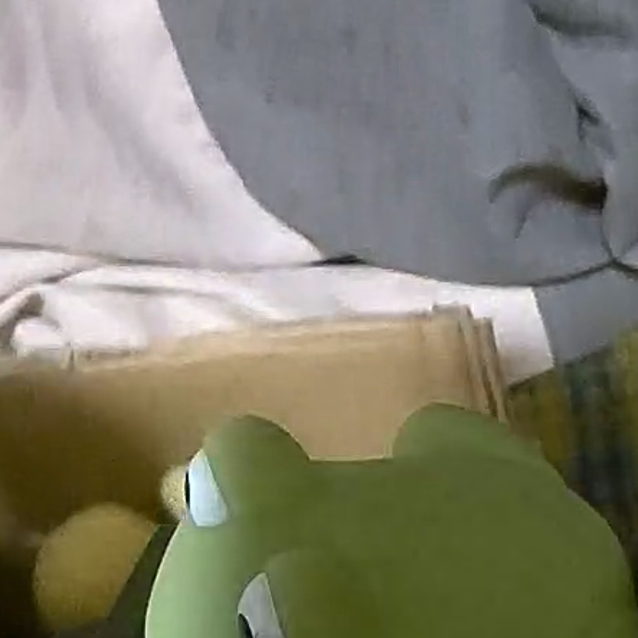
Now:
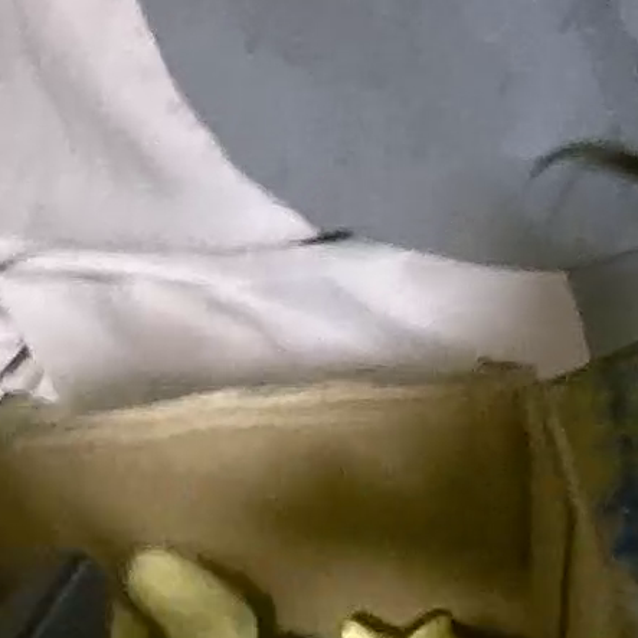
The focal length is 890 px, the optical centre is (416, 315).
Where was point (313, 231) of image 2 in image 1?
[319, 254]
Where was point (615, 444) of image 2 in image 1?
[573, 431]
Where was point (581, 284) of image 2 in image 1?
[543, 299]
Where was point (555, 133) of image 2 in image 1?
[505, 158]
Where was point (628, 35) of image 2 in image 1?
[563, 77]
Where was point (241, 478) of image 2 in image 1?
[250, 404]
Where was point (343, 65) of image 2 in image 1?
[341, 106]
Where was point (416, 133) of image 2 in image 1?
[399, 161]
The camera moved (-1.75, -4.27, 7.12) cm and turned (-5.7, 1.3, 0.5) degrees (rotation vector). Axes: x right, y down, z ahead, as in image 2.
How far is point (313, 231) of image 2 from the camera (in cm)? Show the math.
Same point in image 1: (319, 254)
Lens distortion: small
With the camera's turn undone = (319, 254) rotated by (5.7, -1.3, -0.5) degrees = (296, 165)
Disparity in y = 165 - 231 = -66 px
Pixels from centre = 165 - 315 = -150 px
Depth = (focal length * move down - pixels from centre * move ahead) / disparity = (890 * (-4.27) - (-150) * 7.12) / (-66) = (-3800.3 - (-1068)) / (-66) = -2732.3 / (-66) = 41.4 cm
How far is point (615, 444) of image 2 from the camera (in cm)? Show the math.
Same point in image 1: (573, 431)
Lens distortion: small
With the camera's turn undone = (573, 431) rotated by (5.7, -1.3, -0.5) degrees = (552, 340)
Disparity in y = 340 - 444 = -104 px
Pixels from centre = 340 - 315 = 25 px
Depth = (focal length * move down - pixels from centre * move ahead) / disparity = (890 * (-4.27) - 25 * 7.12) / (-104) = (-3800.3 - 178) / (-104) = -3978.3 / (-104) = 38.3 cm
